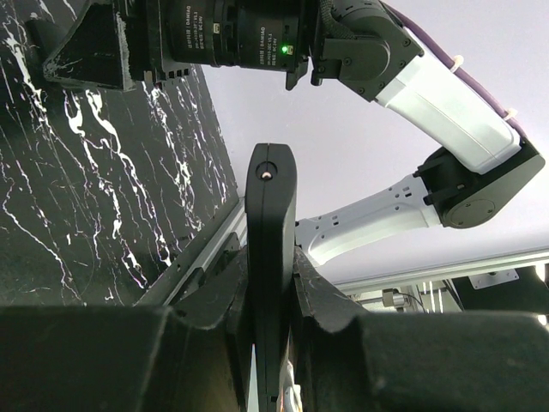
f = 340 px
range offset the spot at (194, 138) behind the spot at (153, 178):
16 cm
the spot at (80, 263) range from camera:
27 cm
the spot at (446, 175) vs the spot at (113, 144) farther:
the spot at (446, 175)
the spot at (498, 56) depth value:
68 cm
estimated 3D distance, the spot at (446, 175) to the spot at (498, 56):
45 cm
the spot at (421, 107) range from camera:
31 cm
3D distance between the spot at (153, 178) and the spot at (80, 263):
16 cm
3D dist the spot at (421, 107) to the spot at (113, 144):
31 cm
